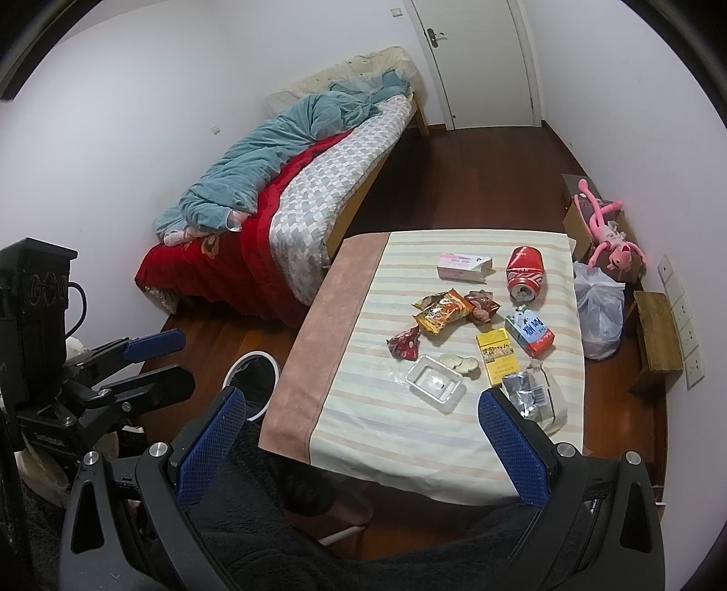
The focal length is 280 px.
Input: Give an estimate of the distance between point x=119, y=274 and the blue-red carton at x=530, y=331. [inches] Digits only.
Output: 84.4
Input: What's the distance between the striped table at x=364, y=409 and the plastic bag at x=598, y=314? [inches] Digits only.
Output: 34.0
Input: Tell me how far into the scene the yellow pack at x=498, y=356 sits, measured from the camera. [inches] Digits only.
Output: 17.2
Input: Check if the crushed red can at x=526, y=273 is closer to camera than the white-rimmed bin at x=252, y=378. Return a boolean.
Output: true
